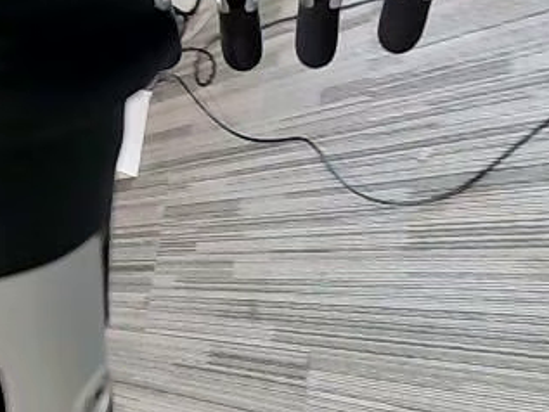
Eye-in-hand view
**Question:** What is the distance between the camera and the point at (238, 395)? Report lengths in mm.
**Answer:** 846

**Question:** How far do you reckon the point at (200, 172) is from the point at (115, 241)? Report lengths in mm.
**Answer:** 263

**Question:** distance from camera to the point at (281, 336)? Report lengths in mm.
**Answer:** 821

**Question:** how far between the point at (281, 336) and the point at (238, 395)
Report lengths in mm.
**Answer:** 118

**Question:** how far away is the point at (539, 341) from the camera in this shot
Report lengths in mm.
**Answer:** 633

